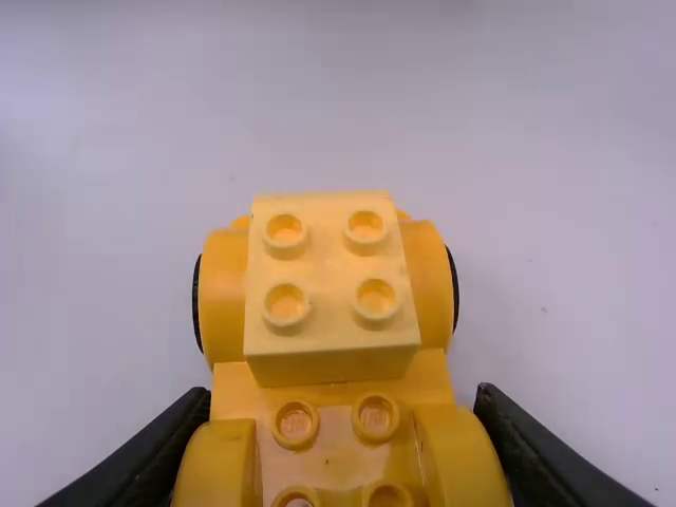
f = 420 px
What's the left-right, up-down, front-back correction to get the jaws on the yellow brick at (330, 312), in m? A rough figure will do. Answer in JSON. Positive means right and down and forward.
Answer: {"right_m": 0.00, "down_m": -0.03, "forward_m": -0.01}
